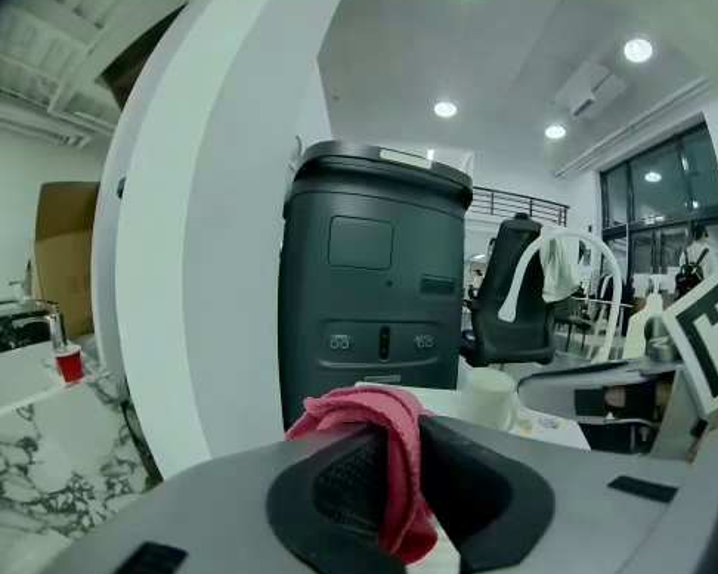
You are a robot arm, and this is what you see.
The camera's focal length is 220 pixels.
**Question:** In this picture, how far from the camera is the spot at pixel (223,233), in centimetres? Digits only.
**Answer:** 33.3

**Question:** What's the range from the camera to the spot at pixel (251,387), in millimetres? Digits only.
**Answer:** 411

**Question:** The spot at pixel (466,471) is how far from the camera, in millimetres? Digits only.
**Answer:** 57

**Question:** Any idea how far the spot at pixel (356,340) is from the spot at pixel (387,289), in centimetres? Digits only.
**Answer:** 15.3

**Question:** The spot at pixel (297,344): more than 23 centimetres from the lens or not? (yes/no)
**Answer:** Yes.

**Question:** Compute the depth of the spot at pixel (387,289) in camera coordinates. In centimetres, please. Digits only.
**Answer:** 57.1

